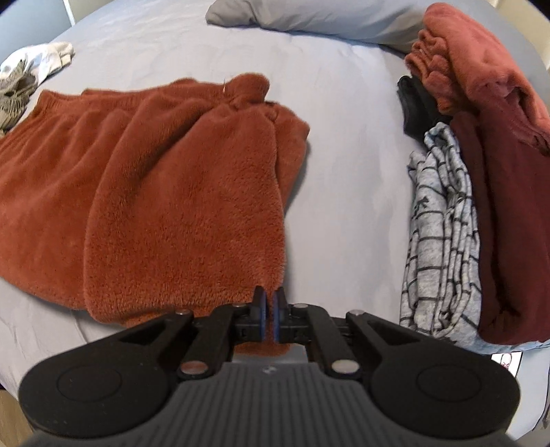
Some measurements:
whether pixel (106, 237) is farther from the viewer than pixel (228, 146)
No.
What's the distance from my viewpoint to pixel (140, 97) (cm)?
21.4 centimetres.
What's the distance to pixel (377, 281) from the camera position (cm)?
19.5 centimetres.
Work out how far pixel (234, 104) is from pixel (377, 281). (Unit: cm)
19.7 centimetres.
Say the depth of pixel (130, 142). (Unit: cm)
17.1 centimetres.
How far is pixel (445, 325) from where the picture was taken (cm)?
13.5 centimetres.
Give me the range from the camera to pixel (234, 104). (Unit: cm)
21.3 centimetres.
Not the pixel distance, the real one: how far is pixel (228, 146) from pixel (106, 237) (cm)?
11.0 centimetres.
